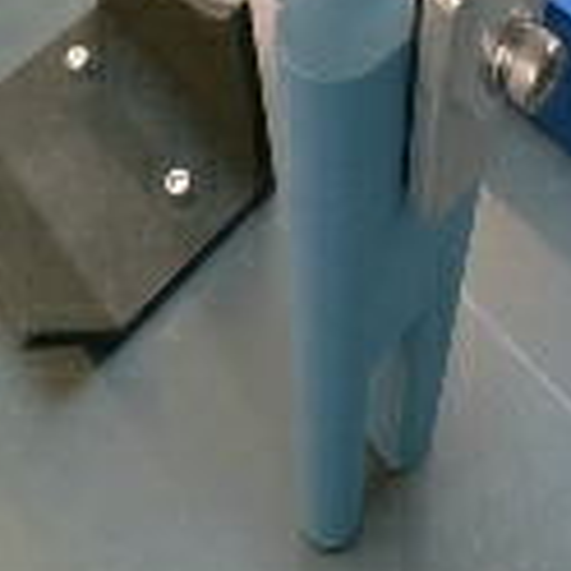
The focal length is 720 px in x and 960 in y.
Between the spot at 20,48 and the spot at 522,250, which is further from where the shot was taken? the spot at 20,48
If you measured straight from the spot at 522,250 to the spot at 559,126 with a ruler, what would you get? 46 millimetres
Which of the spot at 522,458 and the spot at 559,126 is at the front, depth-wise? the spot at 522,458
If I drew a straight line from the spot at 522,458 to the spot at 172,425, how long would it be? 123 millimetres
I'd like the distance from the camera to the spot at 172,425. 262 millimetres
